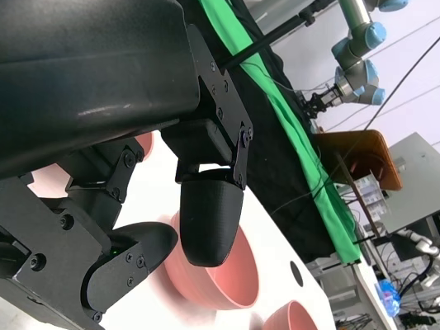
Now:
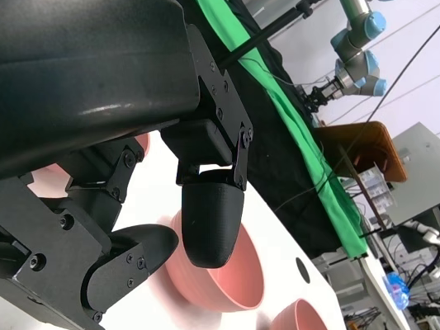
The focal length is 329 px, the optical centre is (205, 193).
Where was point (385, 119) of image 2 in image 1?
[382, 128]
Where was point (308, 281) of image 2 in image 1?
[301, 284]
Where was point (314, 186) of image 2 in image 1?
[310, 192]
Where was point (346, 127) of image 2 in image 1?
[343, 134]
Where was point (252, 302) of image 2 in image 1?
[247, 301]
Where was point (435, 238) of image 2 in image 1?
[428, 248]
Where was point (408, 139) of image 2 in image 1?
[404, 148]
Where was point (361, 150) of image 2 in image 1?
[357, 157]
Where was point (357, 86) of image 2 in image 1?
[355, 94]
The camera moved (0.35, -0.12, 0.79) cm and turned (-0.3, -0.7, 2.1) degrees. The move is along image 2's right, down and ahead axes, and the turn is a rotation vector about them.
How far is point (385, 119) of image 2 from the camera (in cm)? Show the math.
Same point in image 1: (382, 128)
Lens distortion: small
Without the rotation = (382, 128) rotated by (0.3, 0.7, -2.1) degrees = (385, 119)
Shift in x = 385 − 385 = 0 px, too small to triangulate
Depth ≈ 205.9 cm
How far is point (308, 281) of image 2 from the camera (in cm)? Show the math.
Same point in image 1: (301, 284)
Lens distortion: small
Without the rotation = (301, 284) rotated by (0.3, 0.7, -2.1) degrees = (308, 279)
Shift in y = 279 − 281 = -2 px, too small to triangulate
Depth ≈ 65.8 cm
